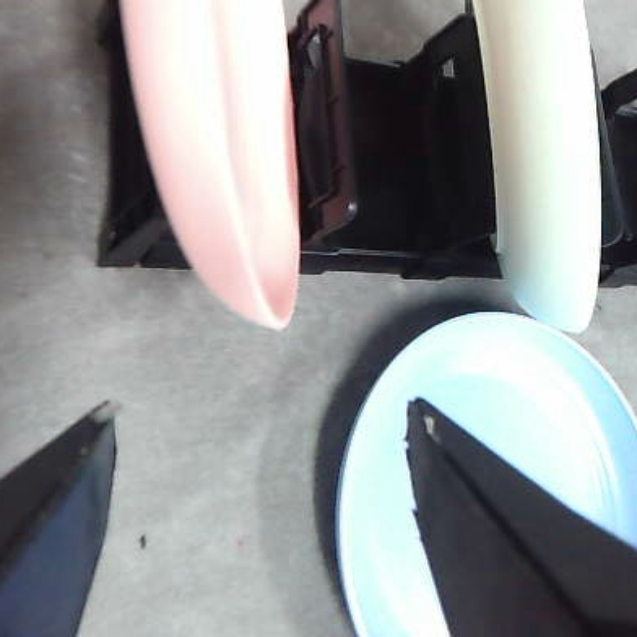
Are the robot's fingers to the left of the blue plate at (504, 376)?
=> Yes
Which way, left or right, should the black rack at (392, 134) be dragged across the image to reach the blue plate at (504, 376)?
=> right
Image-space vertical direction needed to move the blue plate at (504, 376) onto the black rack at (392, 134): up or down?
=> up
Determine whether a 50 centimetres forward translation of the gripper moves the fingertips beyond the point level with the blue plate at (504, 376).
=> Yes
